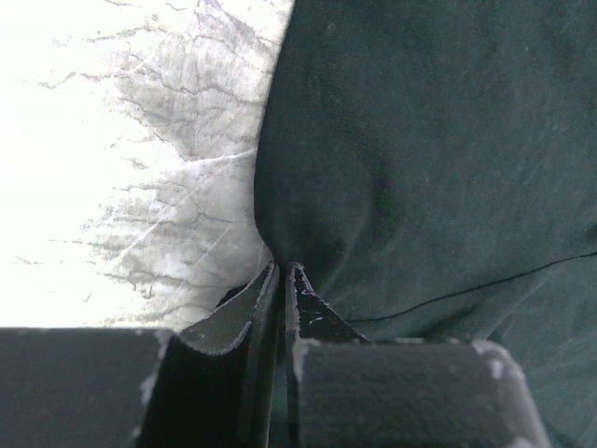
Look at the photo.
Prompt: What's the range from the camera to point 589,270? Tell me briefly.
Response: Around 9.1 inches.

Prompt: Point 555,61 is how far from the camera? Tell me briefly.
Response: Its depth is about 6.3 inches.

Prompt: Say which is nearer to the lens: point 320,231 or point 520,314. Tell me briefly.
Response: Point 320,231 is closer.

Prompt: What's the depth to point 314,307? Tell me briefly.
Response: 3.8 inches from the camera.

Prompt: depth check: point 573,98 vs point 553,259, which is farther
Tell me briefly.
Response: Point 553,259 is further.

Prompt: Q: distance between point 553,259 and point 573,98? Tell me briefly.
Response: About 3.8 inches, straight-line.

